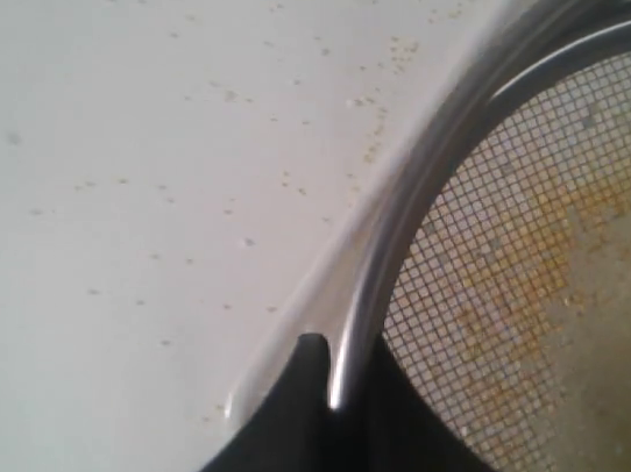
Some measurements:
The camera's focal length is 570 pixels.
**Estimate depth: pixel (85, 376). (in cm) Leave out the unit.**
20.6

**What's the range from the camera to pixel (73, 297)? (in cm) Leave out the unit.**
20.8

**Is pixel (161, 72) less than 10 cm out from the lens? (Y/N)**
N.

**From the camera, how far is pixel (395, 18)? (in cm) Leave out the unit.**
23.3

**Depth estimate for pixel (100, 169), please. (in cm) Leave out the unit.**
21.3

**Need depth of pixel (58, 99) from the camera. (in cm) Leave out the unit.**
21.3

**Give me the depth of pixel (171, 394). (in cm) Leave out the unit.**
20.9

